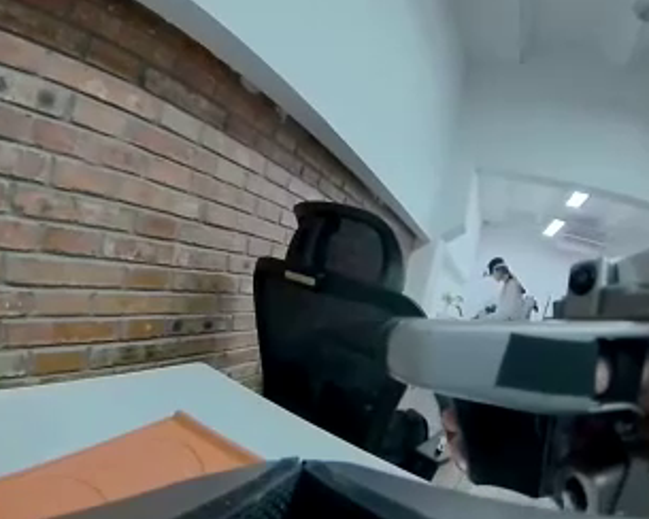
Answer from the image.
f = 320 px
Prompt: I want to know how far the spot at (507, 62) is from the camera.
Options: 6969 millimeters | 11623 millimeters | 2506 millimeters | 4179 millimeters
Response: 2506 millimeters

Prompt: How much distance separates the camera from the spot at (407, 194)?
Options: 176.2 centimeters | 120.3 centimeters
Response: 176.2 centimeters

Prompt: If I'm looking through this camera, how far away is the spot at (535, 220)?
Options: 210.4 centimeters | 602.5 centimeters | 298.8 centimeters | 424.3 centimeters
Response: 424.3 centimeters

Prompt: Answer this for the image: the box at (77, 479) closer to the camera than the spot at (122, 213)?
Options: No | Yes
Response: Yes

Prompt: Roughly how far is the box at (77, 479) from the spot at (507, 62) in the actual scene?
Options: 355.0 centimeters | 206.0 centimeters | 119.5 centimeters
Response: 355.0 centimeters

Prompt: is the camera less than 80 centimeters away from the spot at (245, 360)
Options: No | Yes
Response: No

